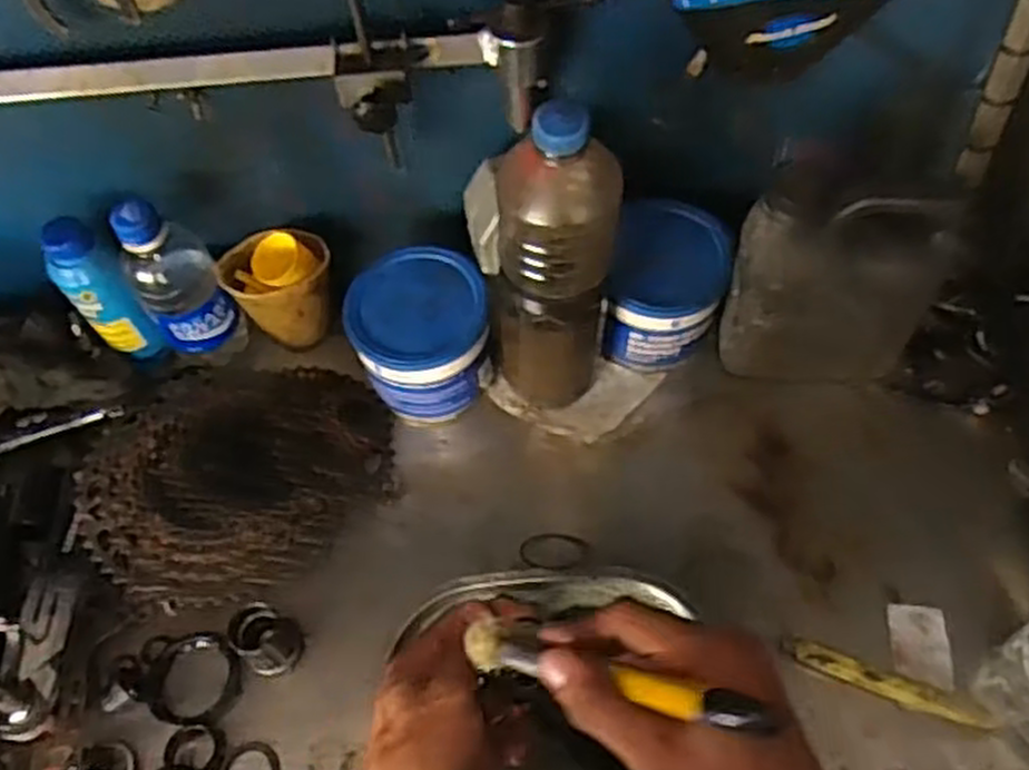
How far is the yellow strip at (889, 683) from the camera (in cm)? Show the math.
Opposite edges: (780, 647), (999, 724)
Actual size: about 14.6 cm
Size in pixels = sqrt((999 - 780)^2 + (724 - 647)^2) = 232 px
Focal length: about 880 px
Distance = focal length * actual size / size in pixels = 880 * 14.6 / 232 = 55.4 cm
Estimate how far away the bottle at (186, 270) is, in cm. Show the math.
Opposite edges: (130, 197), (221, 363)
Actual size: about 14.4 cm
Size in pixels = sqrt((221 - 130)^2 + (363 - 197)^2) = 189 px
Distance = focal length * actual size / size in pixels = 880 * 14.4 / 189 = 67.0 cm
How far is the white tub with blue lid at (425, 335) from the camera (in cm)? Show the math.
Opposite edges: (418, 247), (418, 423)
Actual size: about 13.5 cm
Size in pixels = 423 - 247 = 176 px
Distance = focal length * actual size / size in pixels = 880 * 13.5 / 176 = 67.5 cm
